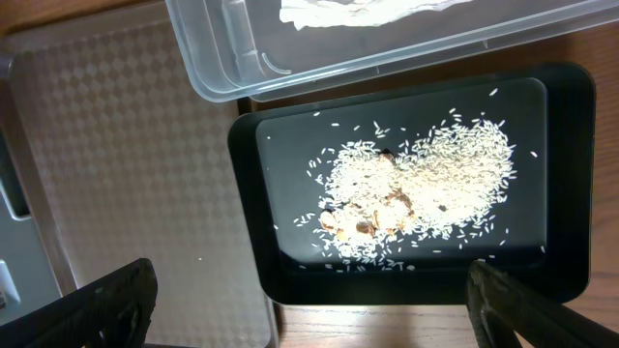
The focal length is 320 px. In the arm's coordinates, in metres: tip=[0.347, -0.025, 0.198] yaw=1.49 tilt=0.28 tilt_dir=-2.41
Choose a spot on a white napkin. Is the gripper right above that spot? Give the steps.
White napkin: pixel (312, 15)
Going straight down, the gripper lands at: (354, 159)
Gap right in the picture ≈ -0.035 m
Gap up in the picture ≈ 0.118 m
Picture right, in the arm's axes = (cos(yaw), sin(yaw)) = (cos(1.49), sin(1.49)) = (0.081, 0.997)
Picture up, in the arm's axes = (-sin(yaw), cos(yaw)) = (-0.997, 0.081)
Move = gap right * picture right + gap up * picture up = -0.035 * (0.081, 0.997) + 0.118 * (-0.997, 0.081) = (-0.120, -0.025) m
Goal = tip + move = (0.347, -0.025) + (-0.120, -0.025) = (0.227, -0.050) m
Length of the move = sqrt((-0.120)^2 + (-0.025)^2) = 0.123 m
Lined up (within 0.02 m)? 0.123 >= 0.02, so no
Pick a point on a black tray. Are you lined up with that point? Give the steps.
Black tray: pixel (543, 101)
Going straight down, the gripper lands at: (354, 159)
Gap right in the picture ≈ 0.147 m
Gap up in the picture ≈ 0.053 m
Picture right, in the arm's axes = (cos(yaw), sin(yaw)) = (cos(1.49), sin(1.49)) = (0.081, 0.997)
Picture up, in the arm's axes = (-sin(yaw), cos(yaw)) = (-0.997, 0.081)
Move = gap right * picture right + gap up * picture up = 0.147 * (0.081, 0.997) + 0.053 * (-0.997, 0.081) = (-0.041, 0.151) m
Goal = tip + move = (0.347, -0.025) + (-0.041, 0.151) = (0.306, 0.126) m
Length of the move = sqrt((-0.041)^2 + 0.151^2) = 0.156 m
Lined up (within 0.02 m)? 0.156 >= 0.02, so no
